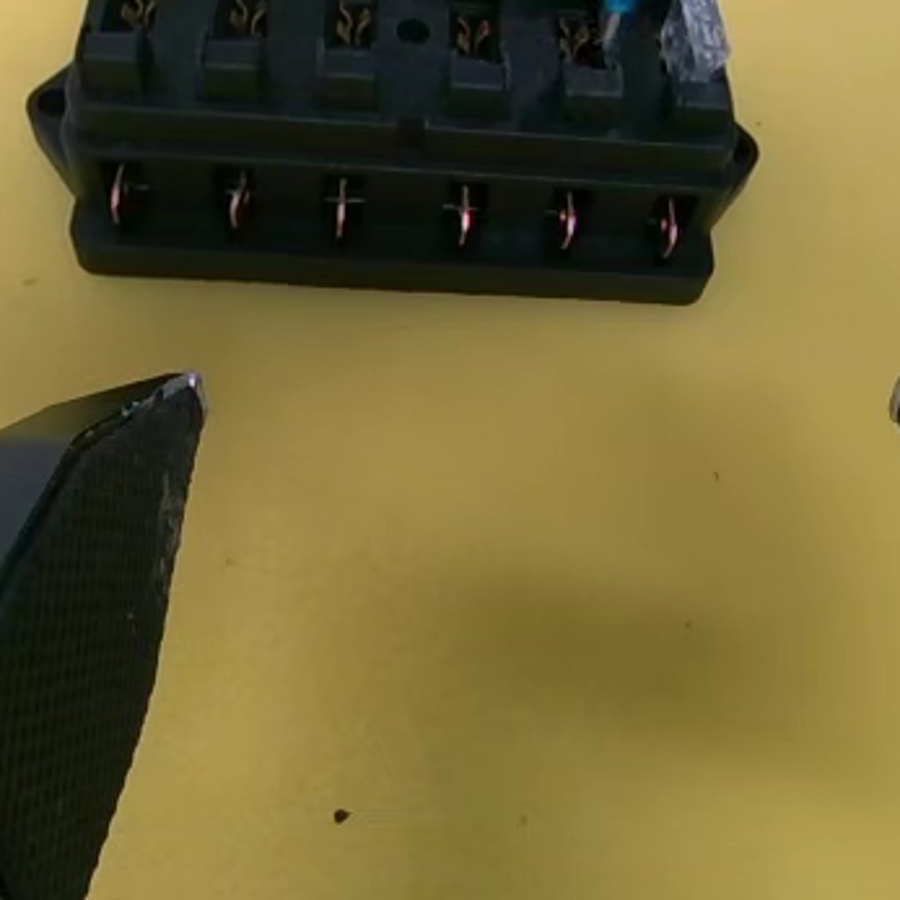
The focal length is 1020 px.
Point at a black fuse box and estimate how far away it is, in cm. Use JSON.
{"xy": [341, 110], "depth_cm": 12.6}
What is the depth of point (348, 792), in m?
0.107
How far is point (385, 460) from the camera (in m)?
0.128
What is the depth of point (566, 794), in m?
0.109
